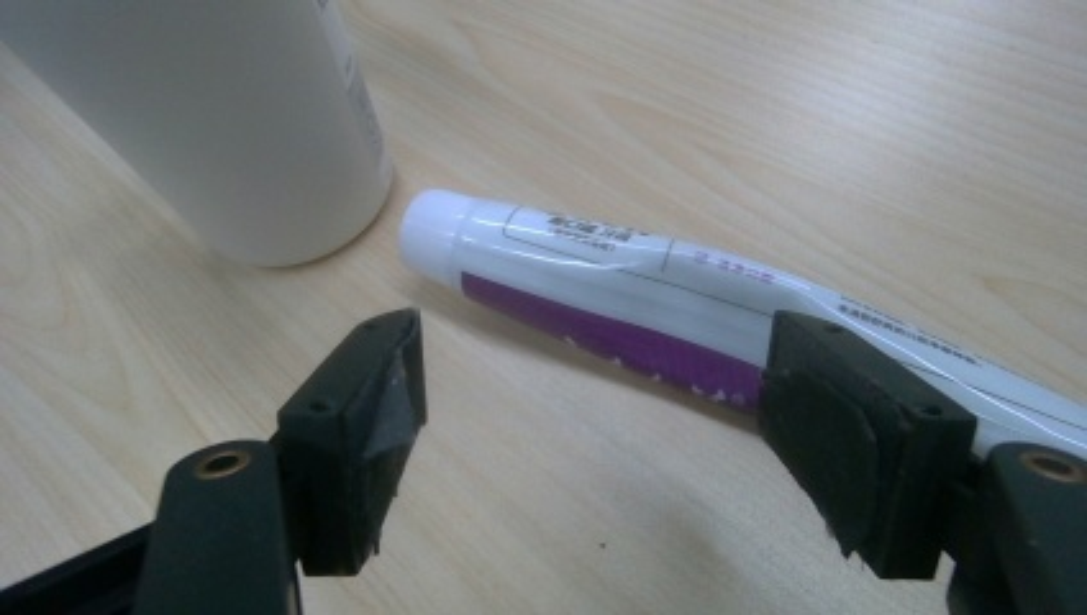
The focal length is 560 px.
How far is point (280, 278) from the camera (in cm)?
18.7
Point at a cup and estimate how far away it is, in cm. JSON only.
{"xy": [219, 116], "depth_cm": 13.5}
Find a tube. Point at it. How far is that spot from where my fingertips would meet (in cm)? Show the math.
Where the fingertips would meet: pixel (586, 339), depth ≈ 11.2 cm
Tube: pixel (642, 301), depth ≈ 14.4 cm
Forward = object depth - fingertip depth = 14.4 - 11.2 = 3.2 cm
Right of the fingertips ≈ 1.7 cm
Down from the fingertips ≈ -0.8 cm
Total distance = sqrt(forward^2 + right^2 + down^2) = sqrt(3.2^2 + 1.7^2 + (-0.8)^2) = 3.7 cm
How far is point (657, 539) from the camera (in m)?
0.137
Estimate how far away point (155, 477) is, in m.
0.154
